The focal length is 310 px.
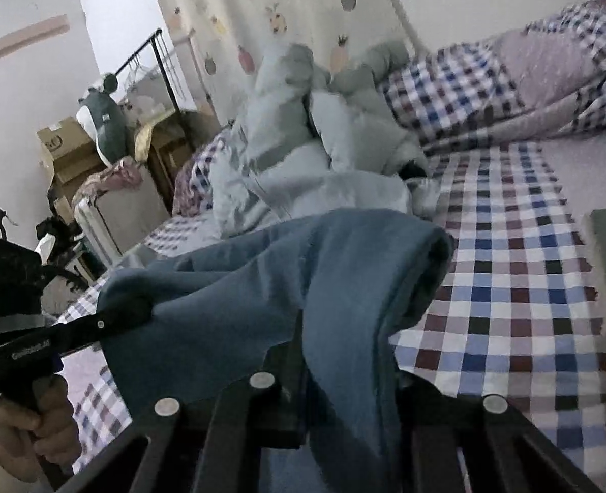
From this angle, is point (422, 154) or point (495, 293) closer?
point (495, 293)

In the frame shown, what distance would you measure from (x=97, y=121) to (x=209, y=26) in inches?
32.10

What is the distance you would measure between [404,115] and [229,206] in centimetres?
50.1

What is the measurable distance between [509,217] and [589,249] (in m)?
0.15

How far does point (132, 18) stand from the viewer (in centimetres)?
142.7

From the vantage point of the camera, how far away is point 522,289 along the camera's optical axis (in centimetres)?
30.5

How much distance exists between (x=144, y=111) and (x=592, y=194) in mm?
2059

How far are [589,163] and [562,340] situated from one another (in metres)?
0.48

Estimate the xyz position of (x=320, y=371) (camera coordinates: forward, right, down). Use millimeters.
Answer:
(75, 4, 32)

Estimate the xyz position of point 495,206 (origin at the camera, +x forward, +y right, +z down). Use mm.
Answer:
(450, 321, -66)

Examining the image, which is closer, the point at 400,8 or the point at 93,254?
the point at 400,8

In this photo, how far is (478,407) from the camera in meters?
0.06

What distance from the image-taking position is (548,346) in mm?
232

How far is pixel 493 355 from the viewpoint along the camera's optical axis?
259 millimetres

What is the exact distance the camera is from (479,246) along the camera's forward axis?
0.39 meters

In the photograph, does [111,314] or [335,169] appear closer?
[111,314]

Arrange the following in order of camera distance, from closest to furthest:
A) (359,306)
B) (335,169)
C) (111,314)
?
(359,306), (111,314), (335,169)

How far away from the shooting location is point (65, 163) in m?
1.36

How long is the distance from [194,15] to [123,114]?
71.8 centimetres

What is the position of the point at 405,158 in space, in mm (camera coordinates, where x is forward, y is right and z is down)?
(560, 194, -168)

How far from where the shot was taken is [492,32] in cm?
78.7

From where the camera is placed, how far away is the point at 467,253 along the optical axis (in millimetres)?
392

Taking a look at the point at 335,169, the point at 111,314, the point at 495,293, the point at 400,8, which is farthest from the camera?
the point at 400,8
